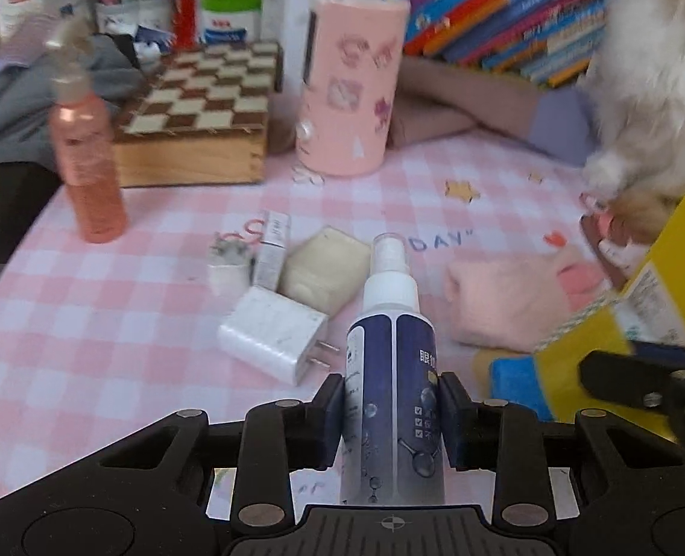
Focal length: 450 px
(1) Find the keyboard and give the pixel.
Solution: No keyboard in view.
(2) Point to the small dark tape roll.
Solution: Not in this picture.
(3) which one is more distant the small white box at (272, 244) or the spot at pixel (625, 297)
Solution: spot at pixel (625, 297)
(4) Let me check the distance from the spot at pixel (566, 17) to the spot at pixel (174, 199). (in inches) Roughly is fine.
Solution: 22
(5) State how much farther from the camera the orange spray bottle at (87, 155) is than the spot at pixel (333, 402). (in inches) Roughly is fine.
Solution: 6
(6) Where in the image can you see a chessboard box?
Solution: (194, 117)
